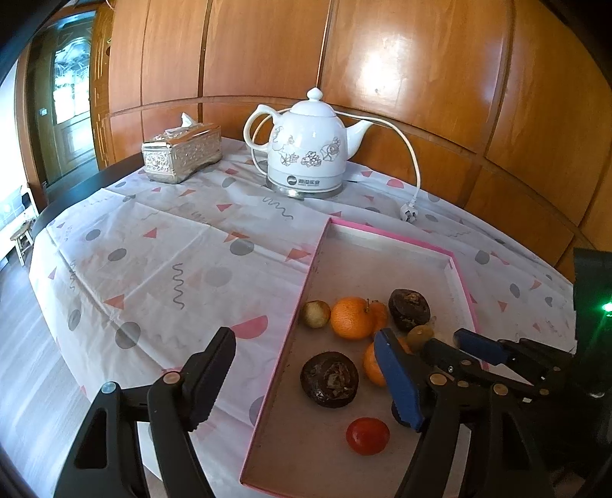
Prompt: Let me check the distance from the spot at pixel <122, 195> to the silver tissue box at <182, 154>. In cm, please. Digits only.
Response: 15.9

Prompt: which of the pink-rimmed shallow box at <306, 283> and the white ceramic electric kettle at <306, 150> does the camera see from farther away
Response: white ceramic electric kettle

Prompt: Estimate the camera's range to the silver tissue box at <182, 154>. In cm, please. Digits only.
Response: 39.7

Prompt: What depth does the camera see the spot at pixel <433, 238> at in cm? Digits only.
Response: 33.3

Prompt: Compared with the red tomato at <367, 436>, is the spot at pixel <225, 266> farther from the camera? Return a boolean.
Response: true

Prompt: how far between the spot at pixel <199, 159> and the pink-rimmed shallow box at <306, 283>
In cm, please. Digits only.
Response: 41.7

